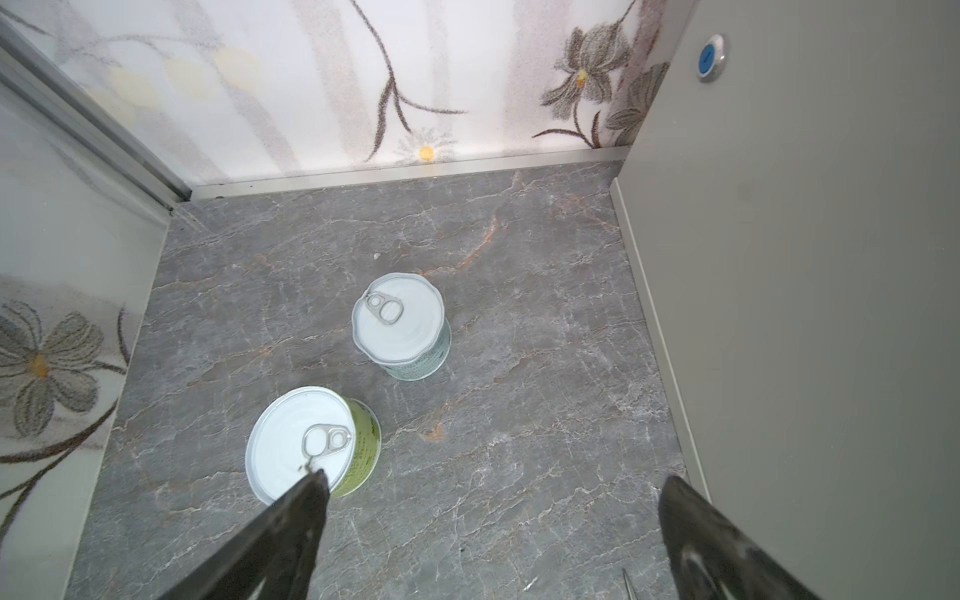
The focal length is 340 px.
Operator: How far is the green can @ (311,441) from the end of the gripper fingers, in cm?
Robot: 19.7 centimetres.
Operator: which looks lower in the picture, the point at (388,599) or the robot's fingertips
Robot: The point at (388,599).
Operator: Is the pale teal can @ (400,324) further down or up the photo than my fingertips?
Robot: Up.
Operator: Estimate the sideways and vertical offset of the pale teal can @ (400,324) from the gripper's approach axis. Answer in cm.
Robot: 7.1 centimetres to the left, 5.4 centimetres down.
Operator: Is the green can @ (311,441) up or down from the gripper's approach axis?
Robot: Down.
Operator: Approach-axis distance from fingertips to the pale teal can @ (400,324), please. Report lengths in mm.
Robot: 175 millimetres.
